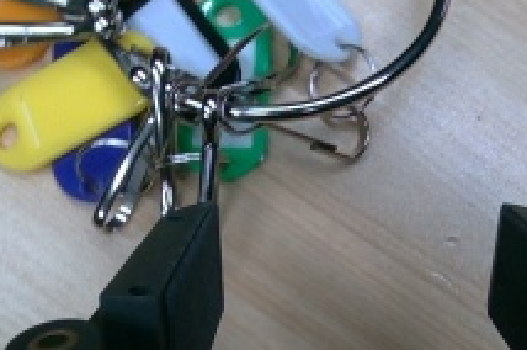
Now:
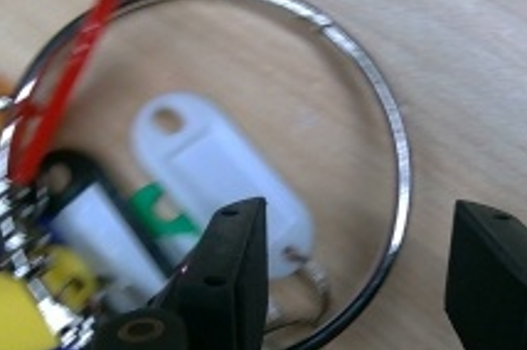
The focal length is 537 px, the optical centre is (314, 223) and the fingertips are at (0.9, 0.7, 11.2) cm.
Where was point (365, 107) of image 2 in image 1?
out of view
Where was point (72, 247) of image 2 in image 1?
[142, 40]
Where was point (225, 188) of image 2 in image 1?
out of view
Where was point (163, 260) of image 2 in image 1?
[225, 53]
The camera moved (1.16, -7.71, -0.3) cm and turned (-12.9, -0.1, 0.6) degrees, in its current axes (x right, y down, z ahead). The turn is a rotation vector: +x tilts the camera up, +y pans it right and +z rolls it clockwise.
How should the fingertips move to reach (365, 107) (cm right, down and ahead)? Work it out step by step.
In image 1: out of view, so can't triangulate
Estimated depth ≈ 12.3 cm
Right of the camera = (x − centre x) × depth ÷ focal length = (365 − 314) × 12.3 ÷ 537 = 1.2 cm
Down from the camera = (y − centre y) × depth ÷ focal length = (107 − 223) × 12.3 ÷ 537 = -2.7 cm
Offset = (right, down, depth) − fingertips = (1.2, -2.7, 12.3) − (0.9, 0.7, 11.2) = (0.3, -3.4, 1.1) cm
Would closing now pinch that exact spot? no
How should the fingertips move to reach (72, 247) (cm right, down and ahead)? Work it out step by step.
In image 1: (142, 40)
Lens distortion: small
Corrected for the turn = (142, 40) rotated by (12.9, 0.1, -0.6) degrees = (121, -107)
Disparity in y = -107 − 247 = -354 px
Pixels from centre = -107 − 223 = -330 px
Depth = (focal length × move down − pixels from centre × move ahead) ÷ disparity = (537 × (-7.71) − (-330) × (-0.3)) ÷ (-354) = (-4140.27 − 99) ÷ (-354) = -4239.27 ÷ (-354) = 12.0 cm
Right of the camera = (x − centre x) × depth ÷ focal length = (72 − 314) × 12.0 ÷ 537 = -5.4 cm
Down from the camera = (y − centre y) × depth ÷ focal length = (247 − 223) × 12.0 ÷ 537 = 0.5 cm
Offset = (right, down, depth) − fingertips = (-5.4, 0.5, 12.0) − (0.9, 0.7, 11.2) = (-6.3, -0.2, 0.8) cm
Would closing now pinch that exact spot? no
